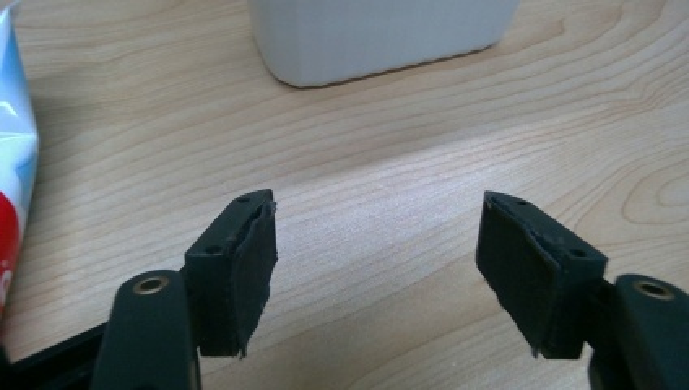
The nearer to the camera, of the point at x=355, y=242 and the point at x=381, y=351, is the point at x=381, y=351.
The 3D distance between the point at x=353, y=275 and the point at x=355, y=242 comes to 1.3 cm.
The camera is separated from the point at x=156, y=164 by 15.4 cm.
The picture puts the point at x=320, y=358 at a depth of 11.9 cm.
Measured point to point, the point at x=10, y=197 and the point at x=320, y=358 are 12.0 cm apart.
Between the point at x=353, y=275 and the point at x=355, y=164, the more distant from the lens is the point at x=355, y=164.
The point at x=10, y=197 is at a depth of 12.1 cm.
